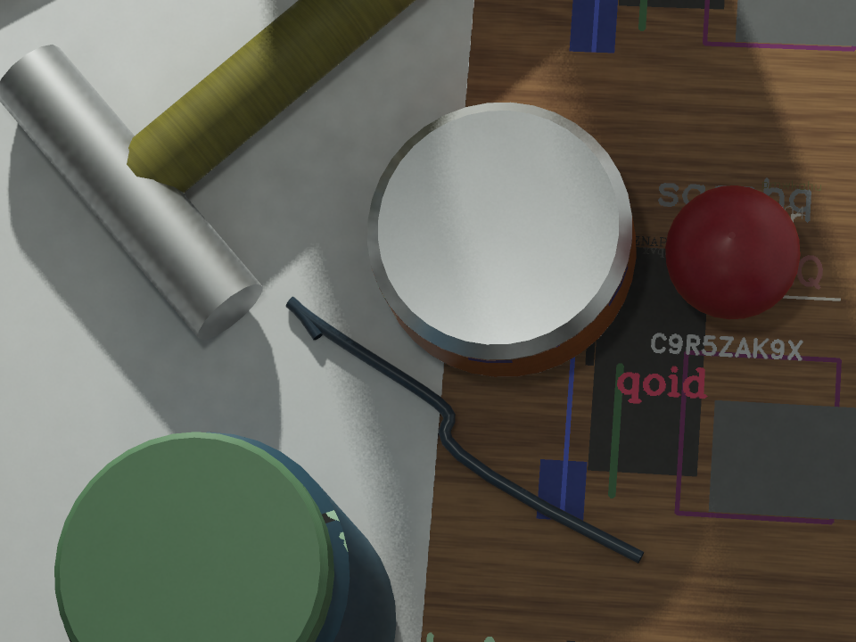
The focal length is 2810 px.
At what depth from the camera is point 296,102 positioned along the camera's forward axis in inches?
37.23

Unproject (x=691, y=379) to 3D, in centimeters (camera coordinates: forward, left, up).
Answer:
(91.0, -8.5, -1.9)

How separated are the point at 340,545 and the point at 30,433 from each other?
0.571ft

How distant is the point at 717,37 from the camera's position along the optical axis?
3.067 ft

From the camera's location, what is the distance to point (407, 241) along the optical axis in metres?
0.894

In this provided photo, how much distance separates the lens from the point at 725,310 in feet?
2.906

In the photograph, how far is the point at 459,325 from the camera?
2.905 feet

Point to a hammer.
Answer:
(184,146)

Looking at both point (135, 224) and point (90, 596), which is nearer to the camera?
point (90, 596)

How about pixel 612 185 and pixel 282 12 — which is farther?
pixel 282 12

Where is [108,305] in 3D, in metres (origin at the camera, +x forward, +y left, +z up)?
(0.937, 0.107, 0.005)

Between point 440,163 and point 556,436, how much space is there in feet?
0.316

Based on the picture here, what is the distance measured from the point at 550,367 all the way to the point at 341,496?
0.261 ft

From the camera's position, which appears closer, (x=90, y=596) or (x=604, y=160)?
(x=90, y=596)

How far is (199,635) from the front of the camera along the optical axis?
0.775 m

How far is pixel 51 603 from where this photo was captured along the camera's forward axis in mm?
916

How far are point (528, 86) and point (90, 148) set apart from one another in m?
0.147

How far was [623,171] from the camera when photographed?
928mm
